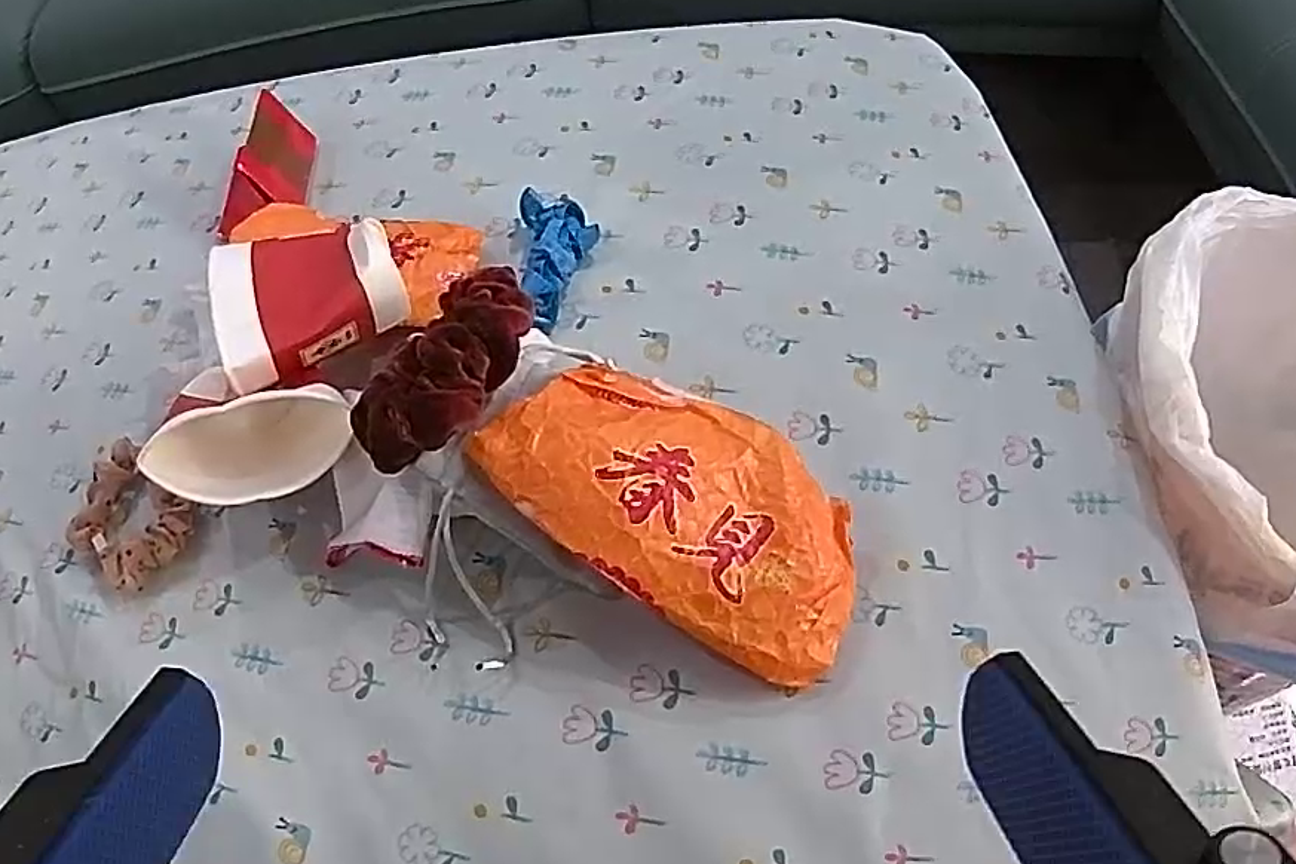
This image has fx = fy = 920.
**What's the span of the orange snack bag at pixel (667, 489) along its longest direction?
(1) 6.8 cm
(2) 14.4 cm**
2

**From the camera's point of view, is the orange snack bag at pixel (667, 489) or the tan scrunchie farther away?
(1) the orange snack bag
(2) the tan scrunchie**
2

